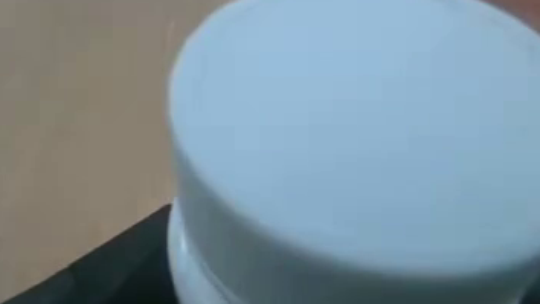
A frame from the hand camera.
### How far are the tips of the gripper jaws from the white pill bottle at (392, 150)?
58 millimeters

